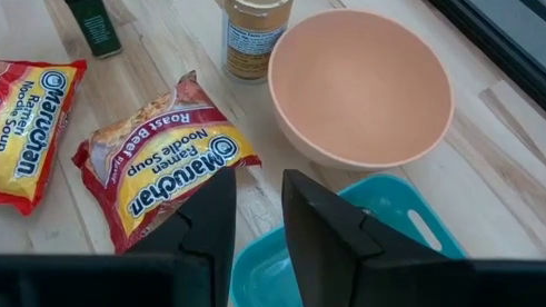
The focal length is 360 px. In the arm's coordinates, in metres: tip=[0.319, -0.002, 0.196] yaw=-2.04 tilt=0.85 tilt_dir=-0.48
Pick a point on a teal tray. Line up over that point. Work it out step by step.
Teal tray: at (265, 288)
Going straight down, the gripper lands at: (239, 255)
Gap right in the picture ≈ 0.021 m
Gap up in the picture ≈ -0.017 m
Picture right, in the arm's axes = (cos(yaw), sin(yaw)) = (cos(-2.04), sin(-2.04)) = (-0.452, -0.892)
Picture up, in the arm's axes = (-sin(yaw), cos(yaw)) = (0.892, -0.452)
Move = gap right × picture right + gap up × picture up = 0.021 × (-0.452, -0.892) + (-0.017) × (0.892, -0.452) = (-0.025, -0.011) m
Goal = tip + move = (0.319, -0.002) + (-0.025, -0.011) = (0.294, -0.013) m
Distance to move = √((-0.025)² + (-0.011)²) = 0.027 m
Lined up before the move (within 0.02 m)? 0.027 ≥ 0.02, so no
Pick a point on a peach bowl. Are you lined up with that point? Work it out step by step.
Peach bowl: at (361, 90)
Going straight down, the gripper lands at: (239, 255)
Gap right in the picture ≈ 0.122 m
Gap up in the picture ≈ 0.157 m
Picture right, in the arm's axes = (cos(yaw), sin(yaw)) = (cos(-2.04), sin(-2.04)) = (-0.452, -0.892)
Picture up, in the arm's axes = (-sin(yaw), cos(yaw)) = (0.892, -0.452)
Move = gap right × picture right + gap up × picture up = 0.122 × (-0.452, -0.892) + 0.157 × (0.892, -0.452) = (0.085, -0.180) m
Goal = tip + move = (0.319, -0.002) + (0.085, -0.180) = (0.404, -0.182) m
Distance to move = √(0.085² + (-0.180)²) = 0.199 m
Lined up (within 0.02 m)? 0.199 ≥ 0.02, so no
